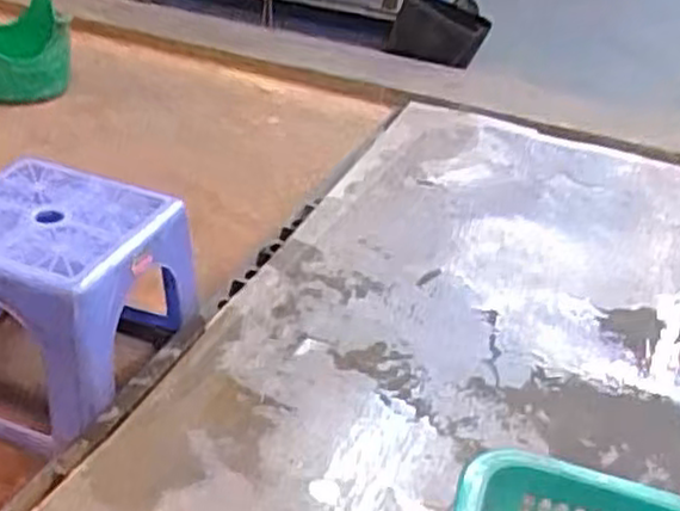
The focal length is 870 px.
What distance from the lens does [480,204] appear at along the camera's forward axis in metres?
1.287

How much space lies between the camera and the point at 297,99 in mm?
2032

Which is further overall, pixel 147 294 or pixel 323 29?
pixel 323 29

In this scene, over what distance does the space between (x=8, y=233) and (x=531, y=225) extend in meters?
0.738

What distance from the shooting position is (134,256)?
87.8 cm

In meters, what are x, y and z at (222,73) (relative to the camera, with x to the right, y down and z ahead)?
(-0.285, -0.439, 2.098)

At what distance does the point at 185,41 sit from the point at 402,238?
49.60 inches

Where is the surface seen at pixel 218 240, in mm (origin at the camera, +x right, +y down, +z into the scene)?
(-201, -24, 1425)

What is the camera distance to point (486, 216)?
1.275 m

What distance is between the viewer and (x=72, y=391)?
0.853 m

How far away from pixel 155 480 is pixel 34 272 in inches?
9.70

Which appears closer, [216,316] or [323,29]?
[216,316]

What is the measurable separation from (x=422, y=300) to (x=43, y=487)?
48.3cm

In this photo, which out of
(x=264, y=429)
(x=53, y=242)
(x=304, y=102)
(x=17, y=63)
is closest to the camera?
(x=264, y=429)

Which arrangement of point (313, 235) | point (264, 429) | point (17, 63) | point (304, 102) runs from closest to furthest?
point (264, 429)
point (313, 235)
point (17, 63)
point (304, 102)

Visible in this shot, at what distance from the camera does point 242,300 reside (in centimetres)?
94.2

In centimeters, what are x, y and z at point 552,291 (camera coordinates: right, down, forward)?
(27.1, 4.7, 111.7)

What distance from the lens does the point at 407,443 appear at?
2.530 ft

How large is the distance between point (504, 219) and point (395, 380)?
48.4cm

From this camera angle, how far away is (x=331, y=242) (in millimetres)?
1088

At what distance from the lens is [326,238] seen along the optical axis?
1.100 meters

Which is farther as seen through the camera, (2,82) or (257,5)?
(257,5)

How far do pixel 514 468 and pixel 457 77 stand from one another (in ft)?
5.787
